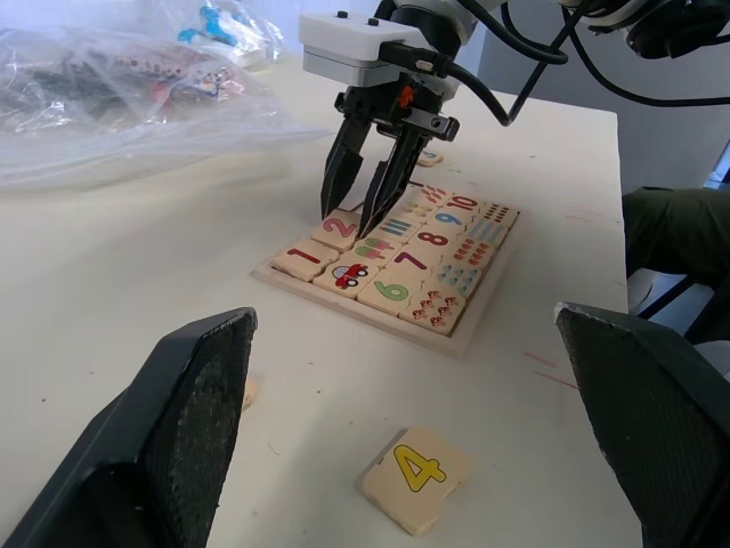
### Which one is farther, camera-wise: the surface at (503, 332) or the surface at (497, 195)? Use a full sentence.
Of the surface at (503, 332) and the surface at (497, 195), the one farther from the camera is the surface at (497, 195).

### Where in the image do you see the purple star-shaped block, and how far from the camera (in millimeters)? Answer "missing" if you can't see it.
missing

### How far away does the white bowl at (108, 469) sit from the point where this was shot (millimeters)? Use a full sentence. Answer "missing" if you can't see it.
missing

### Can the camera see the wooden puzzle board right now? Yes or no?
yes

